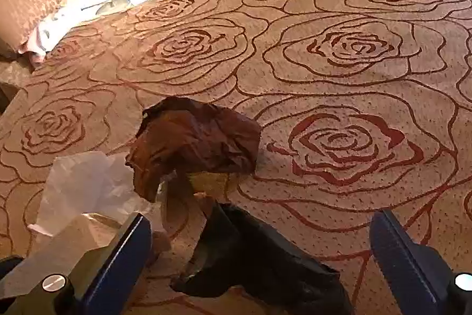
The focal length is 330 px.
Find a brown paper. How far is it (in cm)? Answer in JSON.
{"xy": [200, 144], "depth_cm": 15.6}
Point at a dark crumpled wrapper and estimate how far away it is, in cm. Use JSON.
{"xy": [264, 266], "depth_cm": 11.3}
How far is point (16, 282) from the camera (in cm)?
11.5
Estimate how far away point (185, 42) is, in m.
0.287
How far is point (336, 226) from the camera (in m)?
0.147
